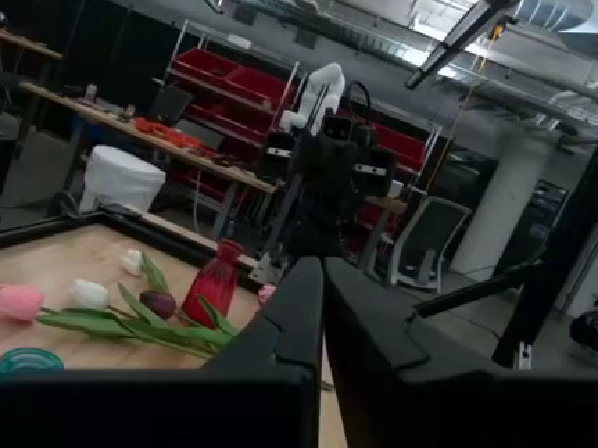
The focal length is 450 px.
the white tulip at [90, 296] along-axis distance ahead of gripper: 12 in
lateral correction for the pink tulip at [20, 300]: left
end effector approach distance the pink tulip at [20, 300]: 11 in
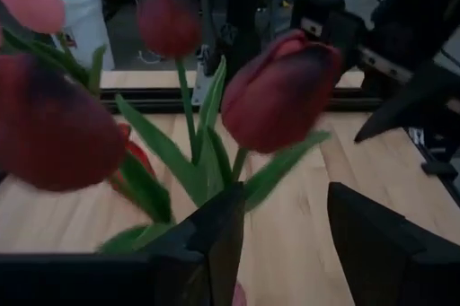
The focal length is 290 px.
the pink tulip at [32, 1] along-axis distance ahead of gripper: 5 in
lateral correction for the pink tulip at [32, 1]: left
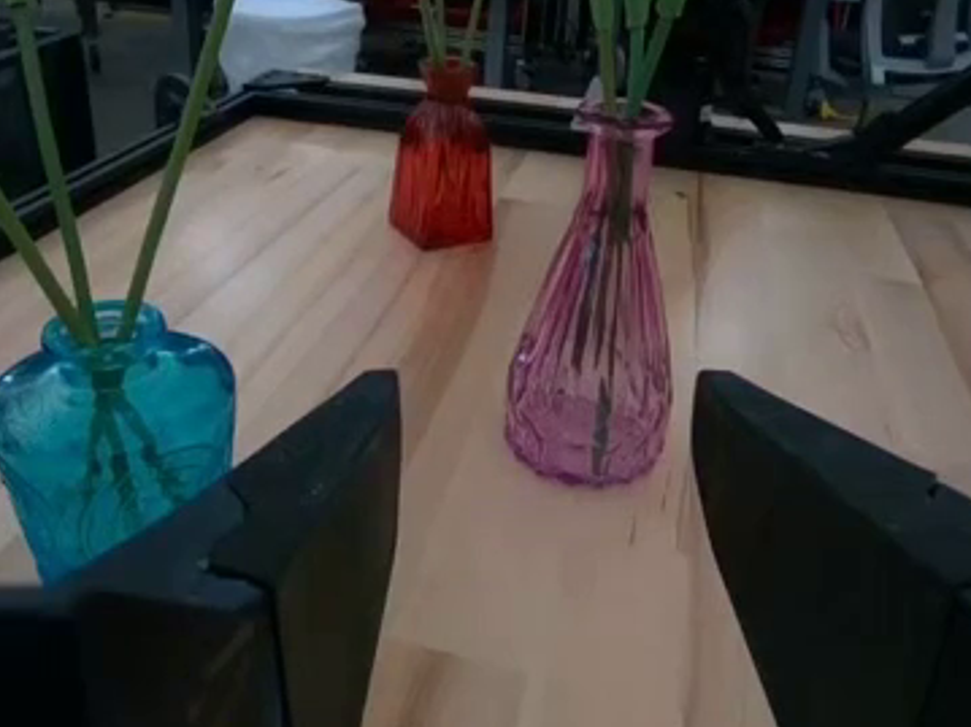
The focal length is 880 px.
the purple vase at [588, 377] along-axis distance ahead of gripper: 8 in
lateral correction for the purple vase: right
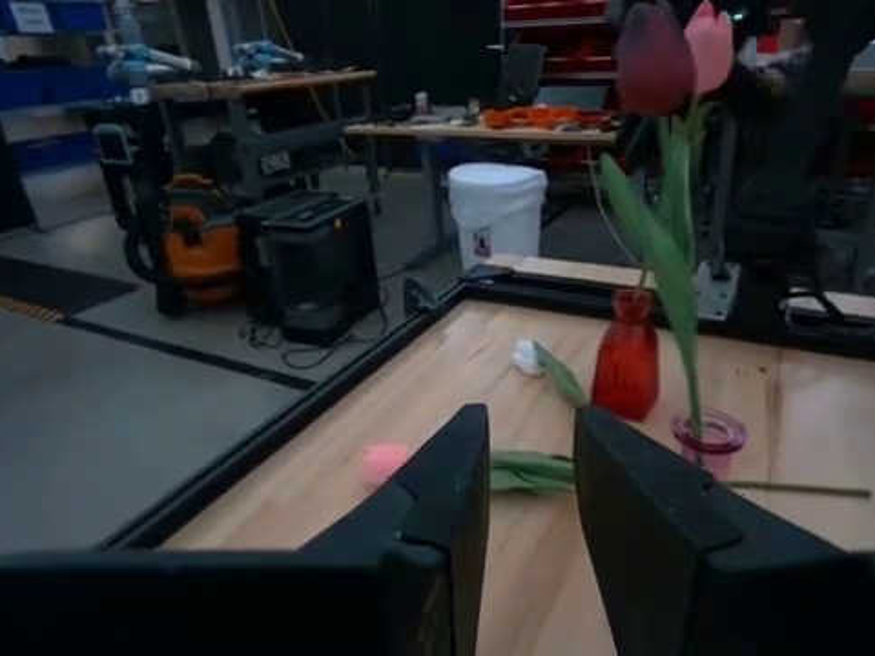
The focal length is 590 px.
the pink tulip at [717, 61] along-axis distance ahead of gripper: 15 in
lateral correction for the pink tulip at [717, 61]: right
